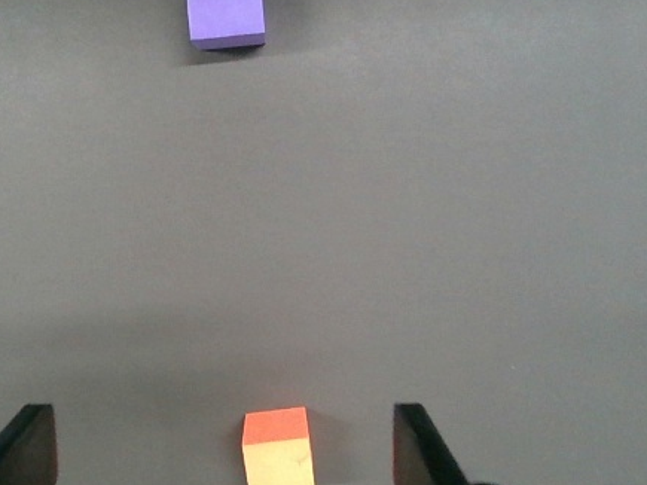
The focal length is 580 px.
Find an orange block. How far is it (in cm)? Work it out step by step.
Location: (278, 455)
Edges: (244, 461), (312, 453)
Span in pixels = √((312 - 244)² + (461 - 453)²) = 68 px
Real span ≈ 6.1 cm
Distance from the camera = focal length · real span / span in pixels = 580 · 6.1 / 68 = 52.0 cm
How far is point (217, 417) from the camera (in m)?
0.574
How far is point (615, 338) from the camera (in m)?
0.542
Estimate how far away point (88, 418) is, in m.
0.581
